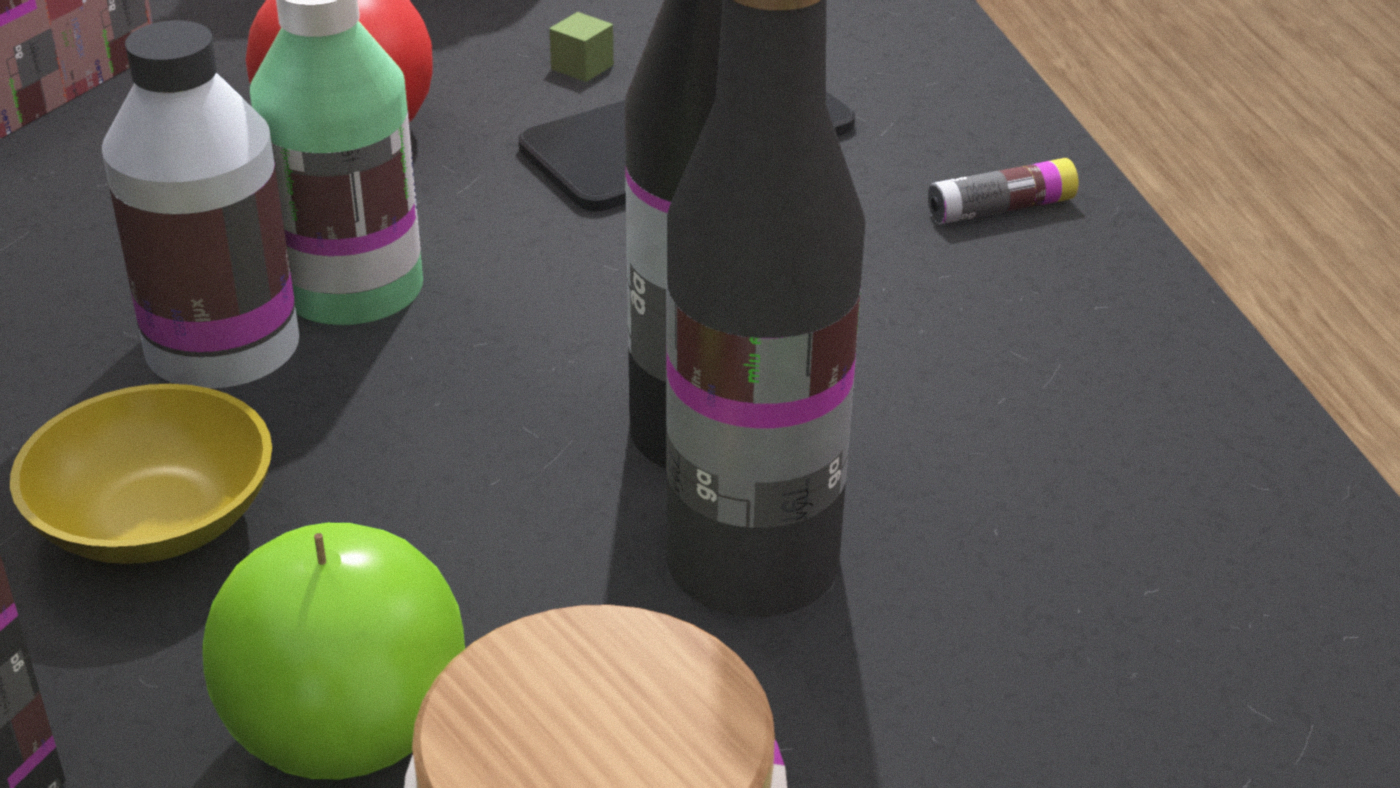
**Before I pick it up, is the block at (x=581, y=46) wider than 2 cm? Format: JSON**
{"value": true}

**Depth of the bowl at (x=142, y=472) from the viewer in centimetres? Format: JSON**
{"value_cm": 68.2}

